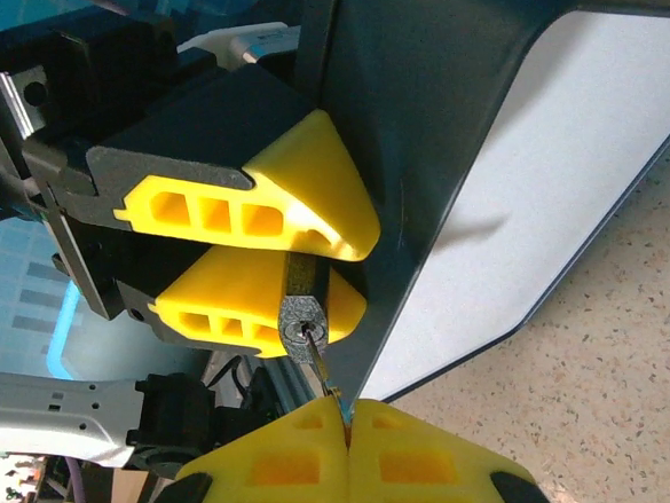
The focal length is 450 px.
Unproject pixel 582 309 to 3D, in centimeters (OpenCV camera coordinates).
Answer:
(12.9, 3.0, 22.9)

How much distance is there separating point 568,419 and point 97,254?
222 millimetres

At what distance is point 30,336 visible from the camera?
0.665m

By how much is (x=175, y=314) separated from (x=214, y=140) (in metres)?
0.060

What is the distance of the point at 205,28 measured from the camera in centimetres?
61.4

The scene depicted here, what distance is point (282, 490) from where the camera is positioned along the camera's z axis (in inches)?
2.33

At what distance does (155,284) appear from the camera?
142 mm

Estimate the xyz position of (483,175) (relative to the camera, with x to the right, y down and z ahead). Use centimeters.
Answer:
(3.6, -1.8, 10.8)

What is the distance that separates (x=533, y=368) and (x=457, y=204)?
0.572 ft

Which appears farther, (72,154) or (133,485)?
(133,485)

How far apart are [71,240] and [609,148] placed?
16.6 centimetres

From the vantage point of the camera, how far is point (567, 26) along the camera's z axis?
8.5 centimetres

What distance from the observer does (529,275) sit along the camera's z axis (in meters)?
0.189

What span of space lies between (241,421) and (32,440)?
17.7 cm

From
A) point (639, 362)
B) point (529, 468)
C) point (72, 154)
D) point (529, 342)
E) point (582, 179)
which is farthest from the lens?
point (529, 342)

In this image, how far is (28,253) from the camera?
62.4 cm

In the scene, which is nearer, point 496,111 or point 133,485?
point 496,111

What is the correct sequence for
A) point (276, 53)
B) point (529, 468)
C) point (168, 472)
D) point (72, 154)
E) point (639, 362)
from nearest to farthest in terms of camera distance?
point (72, 154)
point (276, 53)
point (639, 362)
point (529, 468)
point (168, 472)

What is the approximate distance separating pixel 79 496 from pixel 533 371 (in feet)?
1.199

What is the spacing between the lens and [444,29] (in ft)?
0.308

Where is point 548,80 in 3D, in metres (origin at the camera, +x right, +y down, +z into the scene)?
(0.045, -0.036, 0.095)

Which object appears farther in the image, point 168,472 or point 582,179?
point 168,472

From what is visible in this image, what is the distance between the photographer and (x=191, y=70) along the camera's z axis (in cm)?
14.2
